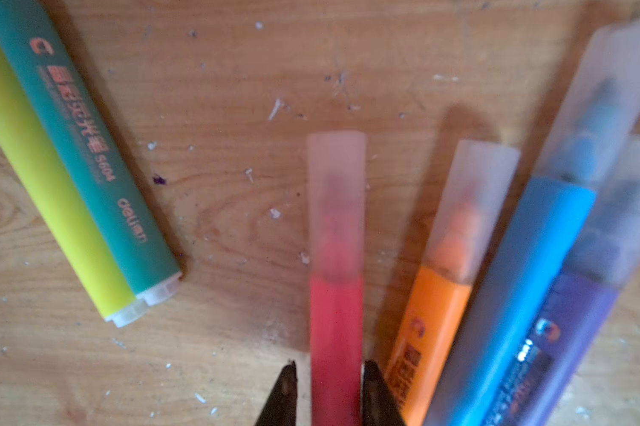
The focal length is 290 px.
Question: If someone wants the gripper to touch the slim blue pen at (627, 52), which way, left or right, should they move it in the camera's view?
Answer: right

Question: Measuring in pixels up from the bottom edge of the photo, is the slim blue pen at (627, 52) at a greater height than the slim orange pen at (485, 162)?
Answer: yes

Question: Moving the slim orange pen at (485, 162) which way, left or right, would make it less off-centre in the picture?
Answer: left

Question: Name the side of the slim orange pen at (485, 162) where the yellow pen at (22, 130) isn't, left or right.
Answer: right

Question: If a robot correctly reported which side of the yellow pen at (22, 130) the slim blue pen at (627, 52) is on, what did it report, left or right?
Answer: right

